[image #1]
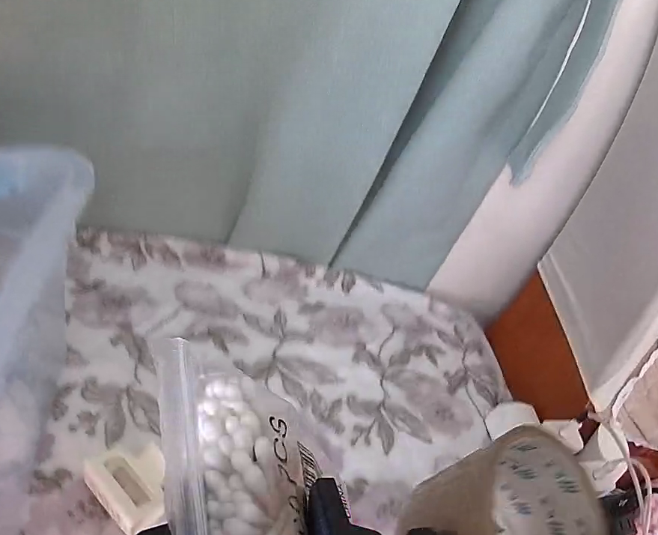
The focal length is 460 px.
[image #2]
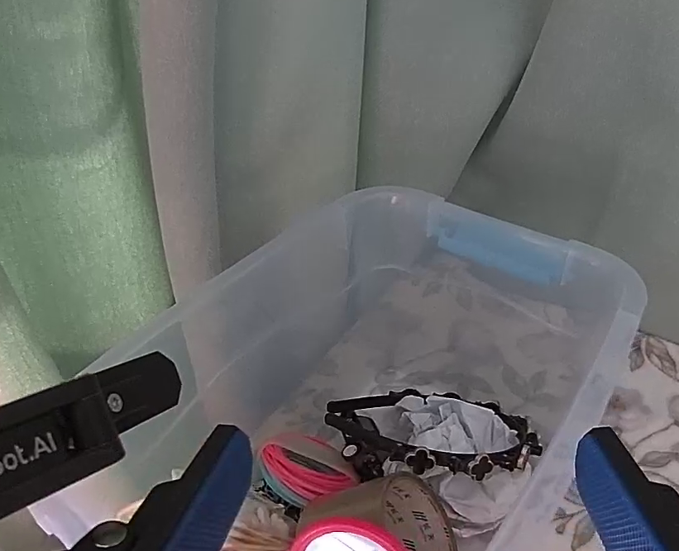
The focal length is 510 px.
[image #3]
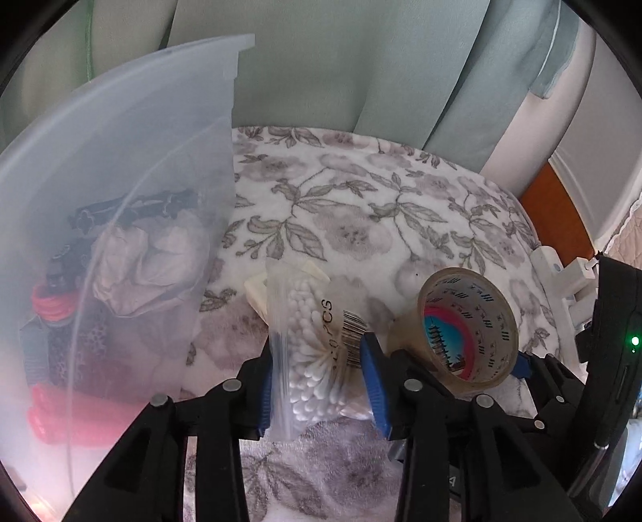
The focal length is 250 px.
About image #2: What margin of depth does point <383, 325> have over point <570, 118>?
9.3 cm
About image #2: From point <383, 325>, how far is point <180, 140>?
23.8 cm
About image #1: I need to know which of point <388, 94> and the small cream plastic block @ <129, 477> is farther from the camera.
Point <388, 94>
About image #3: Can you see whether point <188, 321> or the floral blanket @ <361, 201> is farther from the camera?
The floral blanket @ <361, 201>
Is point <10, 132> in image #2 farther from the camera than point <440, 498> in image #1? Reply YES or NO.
YES
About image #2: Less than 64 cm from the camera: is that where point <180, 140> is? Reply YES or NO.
YES
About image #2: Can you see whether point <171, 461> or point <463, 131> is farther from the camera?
Point <463, 131>
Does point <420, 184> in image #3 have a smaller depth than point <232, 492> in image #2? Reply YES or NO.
NO
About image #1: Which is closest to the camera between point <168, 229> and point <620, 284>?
Point <620, 284>
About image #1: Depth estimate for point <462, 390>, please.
44.4 cm
